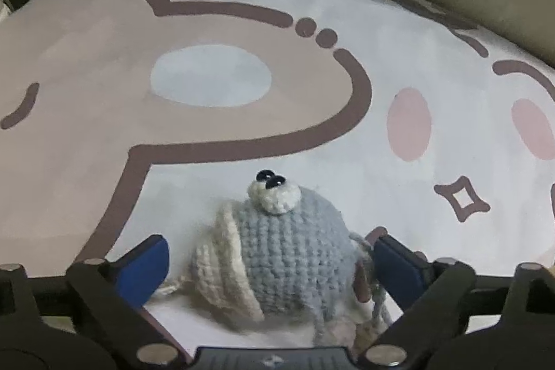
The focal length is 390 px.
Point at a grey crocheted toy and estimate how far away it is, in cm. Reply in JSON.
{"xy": [282, 251], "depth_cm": 11.9}
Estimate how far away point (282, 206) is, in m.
0.124
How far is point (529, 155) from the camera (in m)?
0.209
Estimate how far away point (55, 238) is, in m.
0.152
